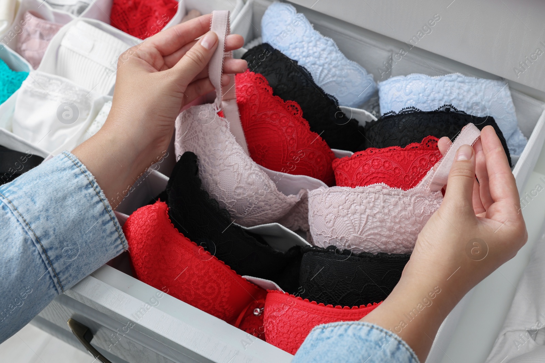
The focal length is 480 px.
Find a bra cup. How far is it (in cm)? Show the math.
Location: (457, 97)
Opposite edges: (380, 82), (515, 115)
Apparent span = √((515 - 380)² + (115 - 82)²) = 139 px
Actual span ≈ 17.3 cm
Distance = focal length × actual span / apparent span = 480 × 17.3 / 139 = 59.7 cm
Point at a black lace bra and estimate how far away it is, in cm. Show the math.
Location: (423, 126)
Opposite edges: (366, 129), (495, 123)
Apparent span = √((495 - 366)² + (129 - 123)²) = 129 px
Actual span ≈ 15.3 cm
Distance = focal length × actual span / apparent span = 480 × 15.3 / 129 = 56.9 cm
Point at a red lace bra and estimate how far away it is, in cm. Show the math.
Location: (189, 270)
Opposite edges: (126, 222), (261, 324)
Apparent span = √((261 - 126)² + (324 - 222)²) = 169 px
Actual span ≈ 18.1 cm
Distance = focal length × actual span / apparent span = 480 × 18.1 / 169 = 51.4 cm
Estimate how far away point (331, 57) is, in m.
0.643
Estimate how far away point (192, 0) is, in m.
0.737
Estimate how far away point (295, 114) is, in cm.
60.1
